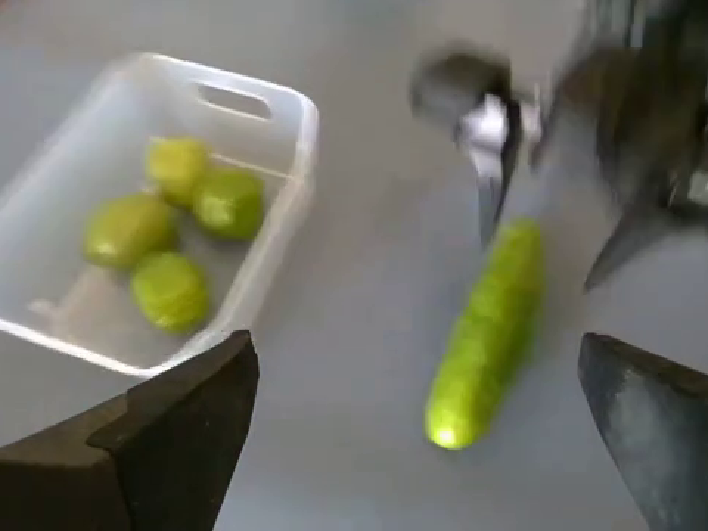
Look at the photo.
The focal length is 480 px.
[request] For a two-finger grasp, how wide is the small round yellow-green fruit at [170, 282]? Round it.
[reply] 4 centimeters.
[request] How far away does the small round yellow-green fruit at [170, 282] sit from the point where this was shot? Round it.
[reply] 29 centimeters.
